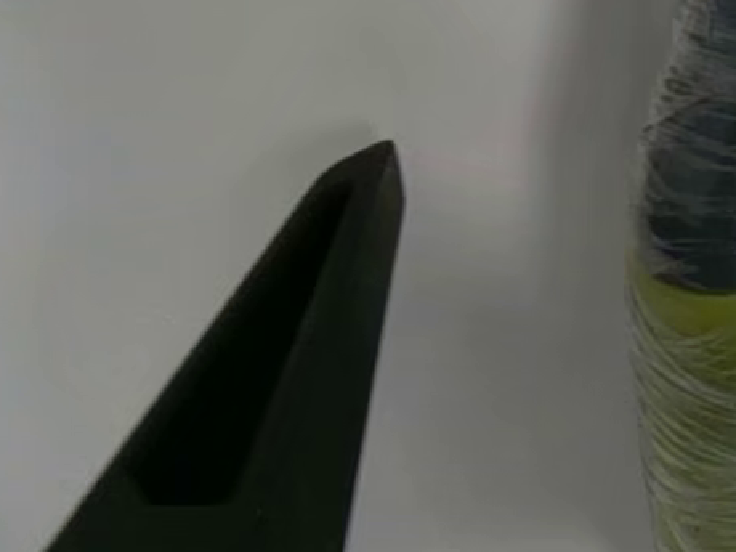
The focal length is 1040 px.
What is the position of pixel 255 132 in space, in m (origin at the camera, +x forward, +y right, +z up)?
(0.148, -0.014, 0.020)

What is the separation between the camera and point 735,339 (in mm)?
95

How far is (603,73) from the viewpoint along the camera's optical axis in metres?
0.13

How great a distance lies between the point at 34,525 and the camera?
0.658 ft

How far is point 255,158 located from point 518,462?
0.196ft

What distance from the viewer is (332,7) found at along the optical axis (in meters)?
0.14

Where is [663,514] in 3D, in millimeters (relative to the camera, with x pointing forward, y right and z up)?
(111, 32, -26)

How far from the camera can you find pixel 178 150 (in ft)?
0.51

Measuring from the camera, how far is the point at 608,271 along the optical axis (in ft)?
0.46

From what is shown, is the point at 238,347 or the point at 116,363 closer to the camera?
the point at 238,347

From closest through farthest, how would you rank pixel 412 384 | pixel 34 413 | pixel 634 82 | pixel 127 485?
1. pixel 127 485
2. pixel 634 82
3. pixel 412 384
4. pixel 34 413

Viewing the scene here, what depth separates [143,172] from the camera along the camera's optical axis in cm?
15.8

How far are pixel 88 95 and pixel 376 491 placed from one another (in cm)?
7.3

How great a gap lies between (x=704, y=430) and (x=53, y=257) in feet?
0.35

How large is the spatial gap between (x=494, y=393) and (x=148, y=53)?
6.7 cm

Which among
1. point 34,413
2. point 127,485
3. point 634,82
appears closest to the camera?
point 127,485

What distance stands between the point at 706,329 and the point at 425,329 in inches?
2.51

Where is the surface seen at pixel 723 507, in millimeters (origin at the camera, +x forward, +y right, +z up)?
(105, 37, -25)

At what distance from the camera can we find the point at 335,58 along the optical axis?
139 mm

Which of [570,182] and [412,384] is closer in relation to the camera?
[570,182]

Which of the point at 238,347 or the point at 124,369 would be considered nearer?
the point at 238,347

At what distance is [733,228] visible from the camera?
90 millimetres

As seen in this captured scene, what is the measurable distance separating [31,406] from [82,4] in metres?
0.07
